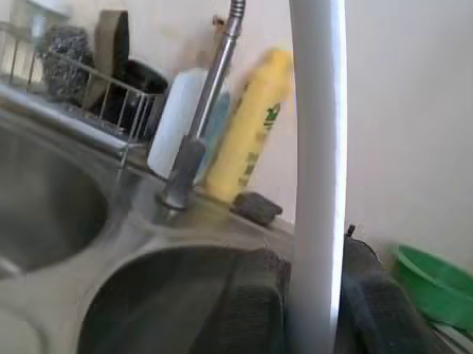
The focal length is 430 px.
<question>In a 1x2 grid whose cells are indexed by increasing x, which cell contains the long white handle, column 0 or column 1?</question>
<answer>column 1</answer>
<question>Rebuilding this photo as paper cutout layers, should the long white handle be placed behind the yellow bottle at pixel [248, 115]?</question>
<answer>no</answer>
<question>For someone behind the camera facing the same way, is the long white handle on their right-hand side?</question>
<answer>yes</answer>
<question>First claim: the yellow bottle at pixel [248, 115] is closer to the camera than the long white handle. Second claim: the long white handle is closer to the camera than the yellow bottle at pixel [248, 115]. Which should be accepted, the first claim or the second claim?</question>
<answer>the second claim</answer>
